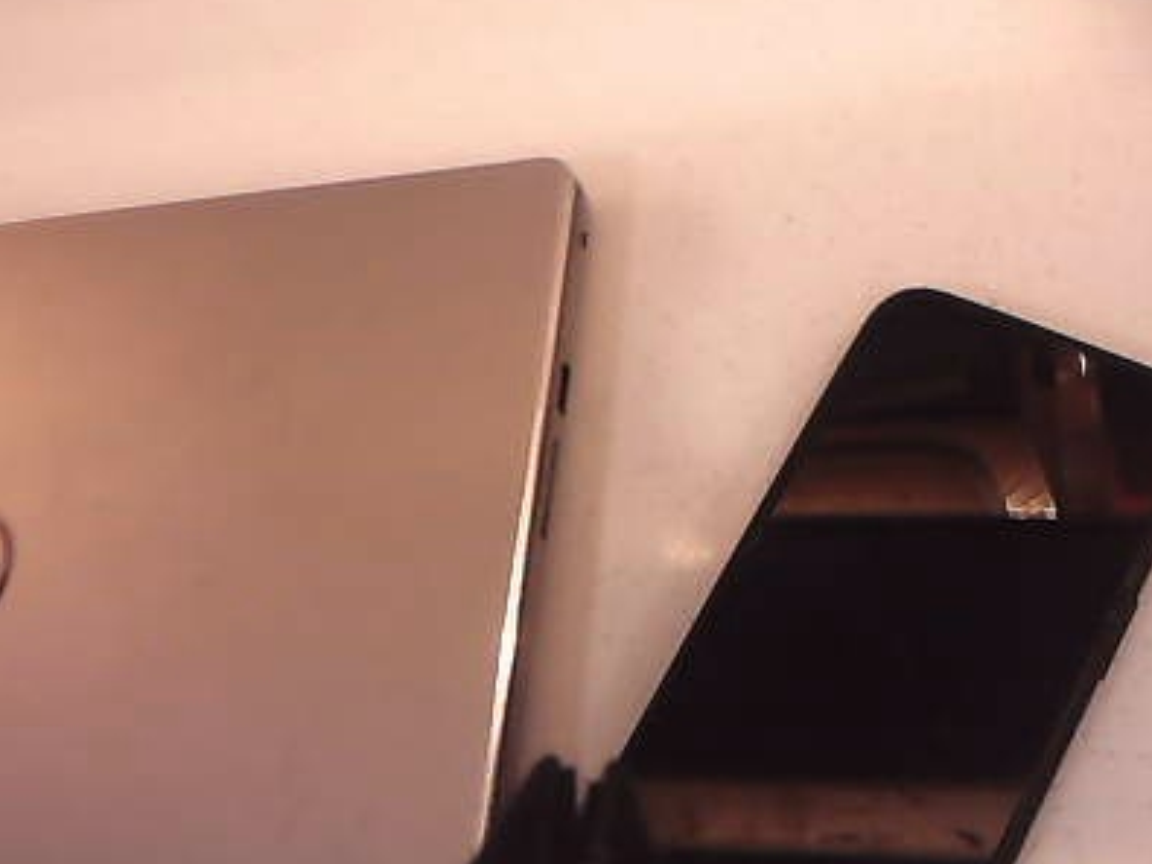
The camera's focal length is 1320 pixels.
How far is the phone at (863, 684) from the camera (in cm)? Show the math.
Actual span ≈ 8.1 cm
Edge pixels: (700, 607), (1053, 775)
Span in the image = √((1053 − 700)² + (775 − 607)²) = 391 px
Depth = focal length × actual span / span in the image = 1320 × 8.1 / 391 = 27.3 cm
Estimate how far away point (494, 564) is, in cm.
30.3
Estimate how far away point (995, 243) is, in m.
0.33
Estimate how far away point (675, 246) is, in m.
0.36
